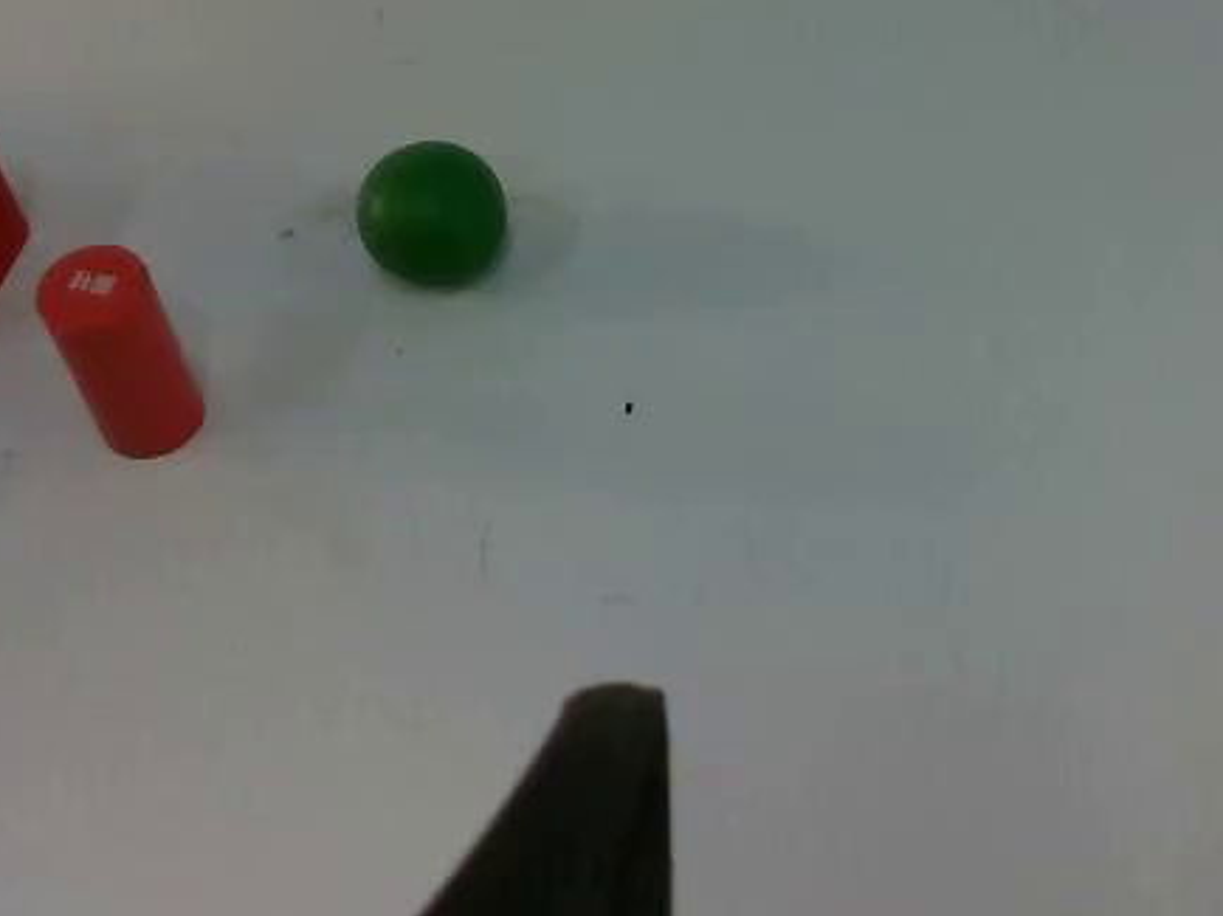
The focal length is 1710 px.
- Is the green ball more or less of a hazard to an arm working on the left side of the view than to one on the right?
= more
- Camera's view: is rightward or leftward the way to push the red cylinder near column 102, row 311 so it ends up touching the green ball?
= rightward
